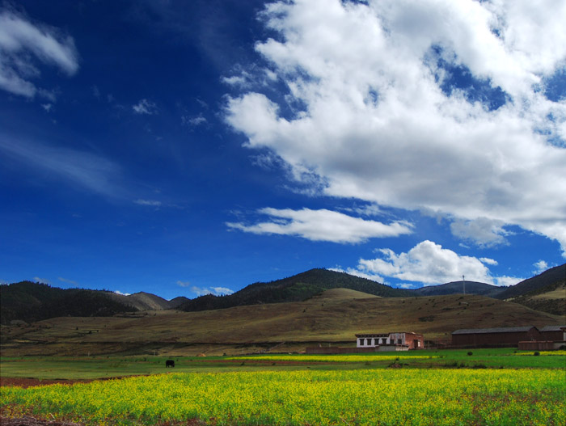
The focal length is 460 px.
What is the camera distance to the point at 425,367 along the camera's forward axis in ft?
155

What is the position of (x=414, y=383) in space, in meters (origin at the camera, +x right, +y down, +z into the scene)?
(8.35, 10.84, 29.50)

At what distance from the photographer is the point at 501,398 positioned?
24.5 meters

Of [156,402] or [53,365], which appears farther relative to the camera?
[53,365]

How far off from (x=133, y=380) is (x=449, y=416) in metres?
24.4

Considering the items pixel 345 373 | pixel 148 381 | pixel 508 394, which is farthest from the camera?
pixel 345 373

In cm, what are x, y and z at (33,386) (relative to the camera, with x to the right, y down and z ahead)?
(-1696, 1182, 3156)

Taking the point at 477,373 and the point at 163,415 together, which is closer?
the point at 163,415

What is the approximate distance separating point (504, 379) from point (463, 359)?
24.1 metres

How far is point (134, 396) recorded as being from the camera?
24.0 m

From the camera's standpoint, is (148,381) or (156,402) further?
(148,381)

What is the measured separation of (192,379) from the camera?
34.5m

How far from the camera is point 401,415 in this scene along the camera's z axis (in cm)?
1862

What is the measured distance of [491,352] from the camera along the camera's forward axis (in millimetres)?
67625

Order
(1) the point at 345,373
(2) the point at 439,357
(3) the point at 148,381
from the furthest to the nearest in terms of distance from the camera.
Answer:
(2) the point at 439,357 → (1) the point at 345,373 → (3) the point at 148,381

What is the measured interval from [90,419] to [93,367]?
43300mm

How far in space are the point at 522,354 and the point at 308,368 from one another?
32.2m

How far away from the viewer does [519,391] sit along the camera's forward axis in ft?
85.9

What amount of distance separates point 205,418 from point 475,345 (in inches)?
2850

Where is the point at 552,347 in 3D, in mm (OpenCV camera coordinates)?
(44082, 22074, 75875)

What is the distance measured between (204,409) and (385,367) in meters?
32.0

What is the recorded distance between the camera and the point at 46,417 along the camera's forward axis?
19219 mm

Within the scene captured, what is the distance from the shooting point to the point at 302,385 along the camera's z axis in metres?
28.6
